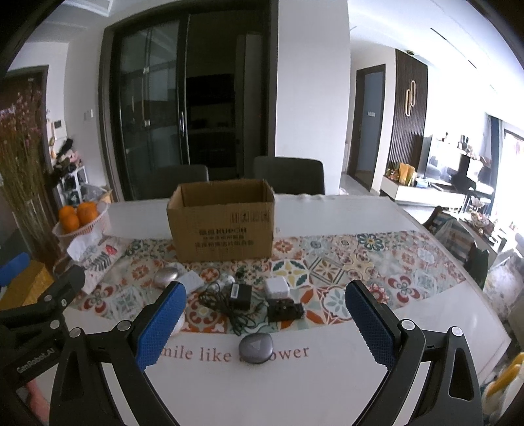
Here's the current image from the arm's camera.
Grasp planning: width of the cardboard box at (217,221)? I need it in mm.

I'd put it at 224mm.

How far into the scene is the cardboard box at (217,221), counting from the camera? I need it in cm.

It's about 41.1cm away.

